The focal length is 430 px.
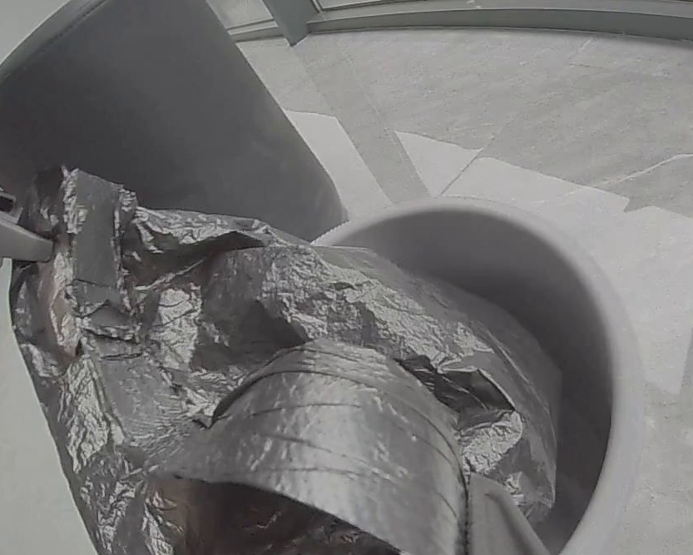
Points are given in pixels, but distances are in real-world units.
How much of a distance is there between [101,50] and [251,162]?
7.67 inches

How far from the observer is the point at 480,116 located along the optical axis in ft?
2.21

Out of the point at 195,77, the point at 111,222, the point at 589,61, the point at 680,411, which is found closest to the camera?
the point at 111,222

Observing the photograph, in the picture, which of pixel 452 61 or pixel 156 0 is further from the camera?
pixel 452 61

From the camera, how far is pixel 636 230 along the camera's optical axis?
0.41 m

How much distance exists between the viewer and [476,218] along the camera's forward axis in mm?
218

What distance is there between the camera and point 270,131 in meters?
0.52

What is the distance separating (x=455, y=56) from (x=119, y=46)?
0.71m

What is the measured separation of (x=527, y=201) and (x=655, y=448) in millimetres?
338

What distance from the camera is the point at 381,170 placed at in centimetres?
72.4

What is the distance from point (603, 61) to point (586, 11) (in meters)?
0.13

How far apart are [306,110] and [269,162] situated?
61.7cm

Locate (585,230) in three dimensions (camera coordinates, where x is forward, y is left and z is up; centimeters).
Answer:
(44.5, -27.3, 5.3)

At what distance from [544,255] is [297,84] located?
46.59 inches

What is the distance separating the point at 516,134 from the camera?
600 mm

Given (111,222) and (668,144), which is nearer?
(111,222)

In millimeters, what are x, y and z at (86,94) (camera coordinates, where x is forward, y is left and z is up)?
(353, 240, 155)

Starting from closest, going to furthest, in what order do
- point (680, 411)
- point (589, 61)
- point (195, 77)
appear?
point (680, 411), point (195, 77), point (589, 61)

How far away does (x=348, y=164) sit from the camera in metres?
0.79

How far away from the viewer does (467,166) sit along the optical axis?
0.62 metres

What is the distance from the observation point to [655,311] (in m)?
0.35

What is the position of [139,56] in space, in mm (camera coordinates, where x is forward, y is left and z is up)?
(367, 200, 196)

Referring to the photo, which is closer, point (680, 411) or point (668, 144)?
point (680, 411)
